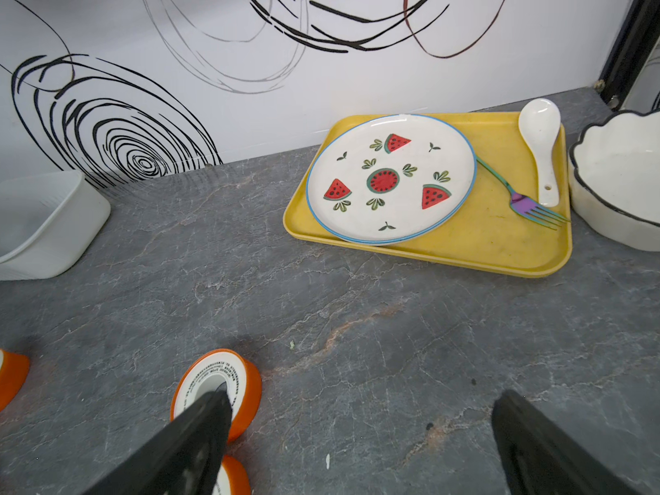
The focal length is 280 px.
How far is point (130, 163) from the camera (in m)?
0.516
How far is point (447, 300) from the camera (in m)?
0.259
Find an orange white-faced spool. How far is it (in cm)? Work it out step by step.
Location: (221, 370)
Opposite edges: (182, 378), (258, 406)
Span in pixels = √((258 - 182)² + (406 - 378)²) = 81 px
True span ≈ 7.4 cm
Depth = focal length × true span / span in pixels = 280 × 7.4 / 81 = 25.6 cm
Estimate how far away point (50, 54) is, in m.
0.389
